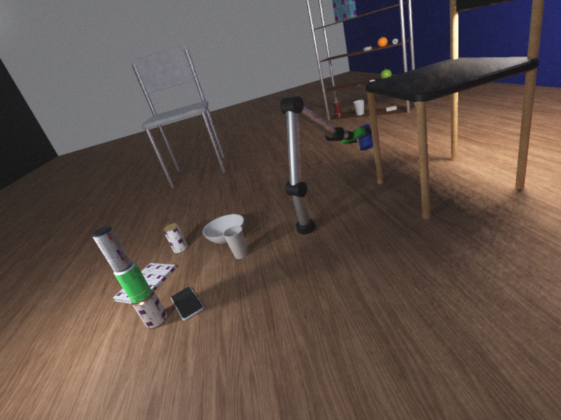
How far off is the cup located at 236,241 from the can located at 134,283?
0.39 m
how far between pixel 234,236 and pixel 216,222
0.30 m
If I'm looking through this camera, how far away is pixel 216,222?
1.48 m
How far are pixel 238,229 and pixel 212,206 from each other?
0.58 m
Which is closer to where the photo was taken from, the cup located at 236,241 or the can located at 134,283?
The can
